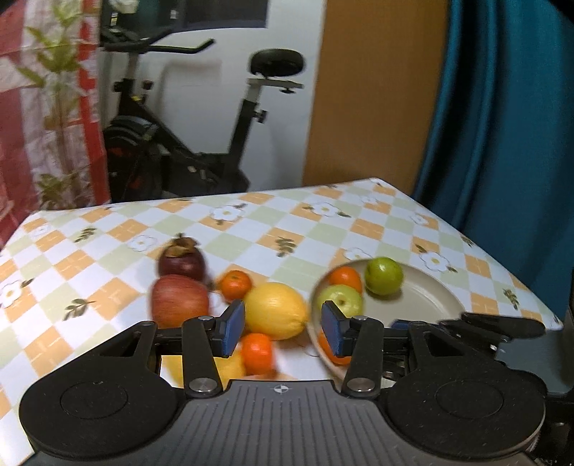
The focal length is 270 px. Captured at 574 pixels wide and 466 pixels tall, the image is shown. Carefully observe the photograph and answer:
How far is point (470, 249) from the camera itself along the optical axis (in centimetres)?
41.8

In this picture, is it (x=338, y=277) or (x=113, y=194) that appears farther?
(x=113, y=194)

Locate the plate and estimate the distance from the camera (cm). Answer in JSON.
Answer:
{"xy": [441, 297], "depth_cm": 28.9}

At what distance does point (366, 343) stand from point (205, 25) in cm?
150.9

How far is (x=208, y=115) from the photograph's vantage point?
3.844 feet

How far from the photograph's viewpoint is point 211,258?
34.6 cm

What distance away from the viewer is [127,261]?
0.32 m

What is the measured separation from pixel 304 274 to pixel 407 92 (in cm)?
52.5

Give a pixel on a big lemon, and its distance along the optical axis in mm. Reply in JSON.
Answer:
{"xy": [276, 310], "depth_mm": 223}

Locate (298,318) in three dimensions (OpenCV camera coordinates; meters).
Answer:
(0.015, 0.065, 0.223)

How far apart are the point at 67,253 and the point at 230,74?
1.09m

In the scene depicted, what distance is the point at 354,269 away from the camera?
31.7 cm

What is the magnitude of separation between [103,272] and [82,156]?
829 mm

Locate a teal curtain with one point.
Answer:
(502, 124)

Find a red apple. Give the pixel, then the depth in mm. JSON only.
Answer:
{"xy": [178, 300], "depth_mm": 207}

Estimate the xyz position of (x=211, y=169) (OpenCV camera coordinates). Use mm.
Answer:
(-290, -302, 1058)

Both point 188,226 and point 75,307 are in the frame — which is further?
point 188,226

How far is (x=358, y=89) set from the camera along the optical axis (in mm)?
547

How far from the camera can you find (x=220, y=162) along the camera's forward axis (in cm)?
104.7

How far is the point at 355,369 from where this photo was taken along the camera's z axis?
0.07 meters
